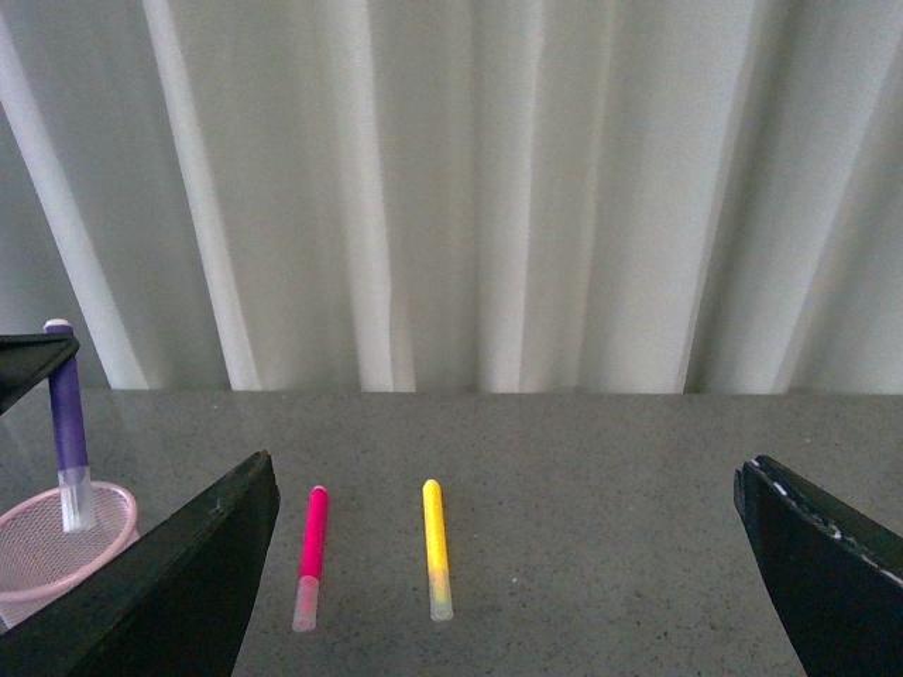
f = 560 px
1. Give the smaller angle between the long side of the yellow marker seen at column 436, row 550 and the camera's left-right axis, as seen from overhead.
85 degrees
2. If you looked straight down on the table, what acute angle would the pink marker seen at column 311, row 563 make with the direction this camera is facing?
5 degrees
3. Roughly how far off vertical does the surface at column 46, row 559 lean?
37 degrees
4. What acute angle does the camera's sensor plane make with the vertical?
28 degrees
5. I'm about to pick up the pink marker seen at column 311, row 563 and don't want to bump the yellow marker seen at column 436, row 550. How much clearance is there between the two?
80 mm
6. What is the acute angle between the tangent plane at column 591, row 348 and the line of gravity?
3 degrees
